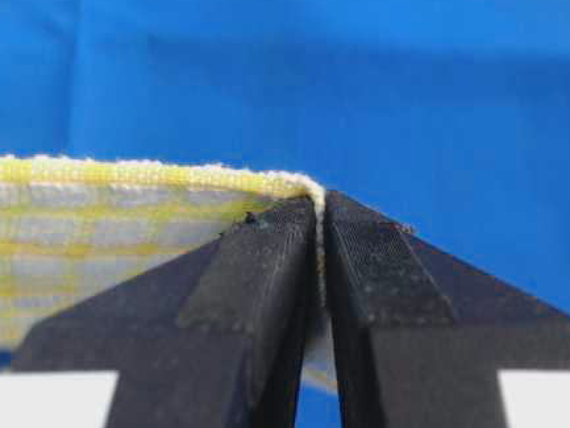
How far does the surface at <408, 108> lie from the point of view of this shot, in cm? I'd say 28.2cm.
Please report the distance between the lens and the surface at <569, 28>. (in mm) It's 307mm away.
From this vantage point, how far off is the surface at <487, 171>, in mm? About 275mm.
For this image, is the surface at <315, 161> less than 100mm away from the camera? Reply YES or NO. NO
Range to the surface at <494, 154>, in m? The depth is 0.278m.
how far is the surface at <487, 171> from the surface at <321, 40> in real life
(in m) That's roughly 0.073m.
